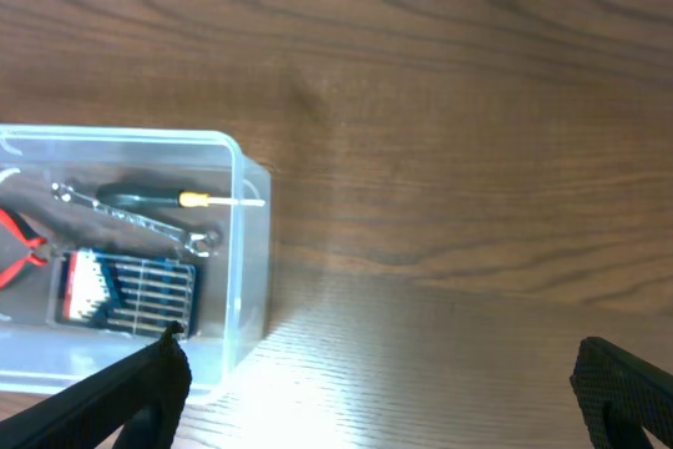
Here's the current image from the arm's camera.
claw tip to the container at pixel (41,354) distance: 41.8 centimeters
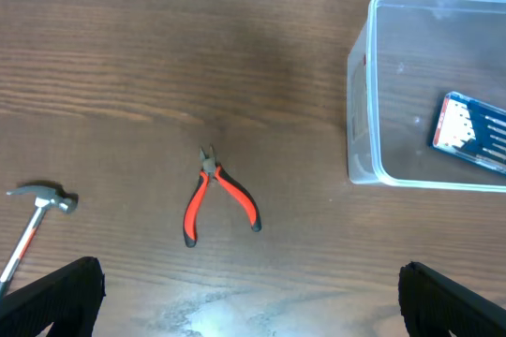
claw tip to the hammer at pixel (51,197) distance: 30.7 centimeters
